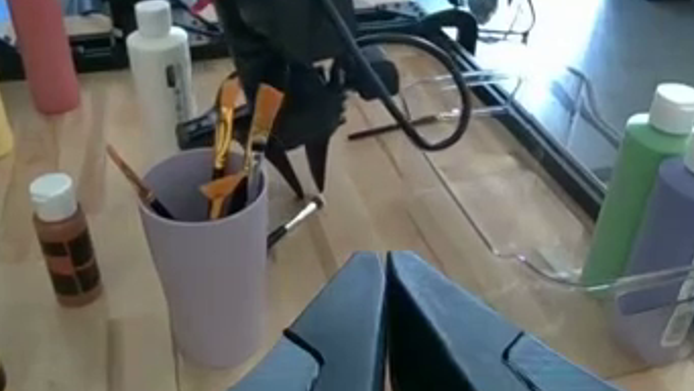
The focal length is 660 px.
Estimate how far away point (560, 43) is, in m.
2.826
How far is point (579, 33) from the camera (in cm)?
290.7
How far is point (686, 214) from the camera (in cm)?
37.5
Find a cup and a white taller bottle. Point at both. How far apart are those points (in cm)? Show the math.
Cup: at (208, 251), depth ≈ 37.8 cm
White taller bottle: at (159, 41), depth ≈ 52.9 cm
Difference in the image plane ≈ 16.5 cm
Depth difference = 52.9 − 37.8 = 15.1 cm
Distance = √(difference in the image plane² + depth difference²) = √(16.5² + 15.1²) = 22.4 cm
